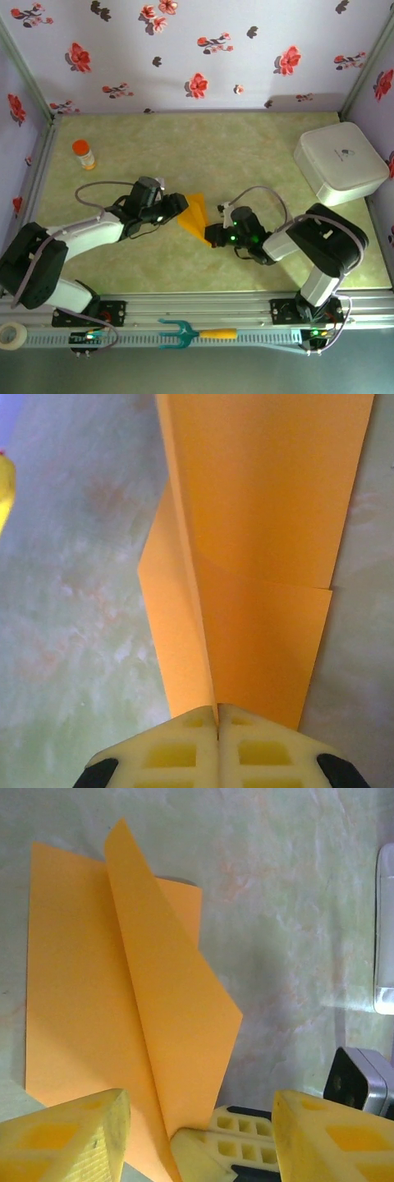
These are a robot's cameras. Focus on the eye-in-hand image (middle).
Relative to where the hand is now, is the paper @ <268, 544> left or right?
right
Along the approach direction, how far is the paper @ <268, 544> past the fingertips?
37 millimetres
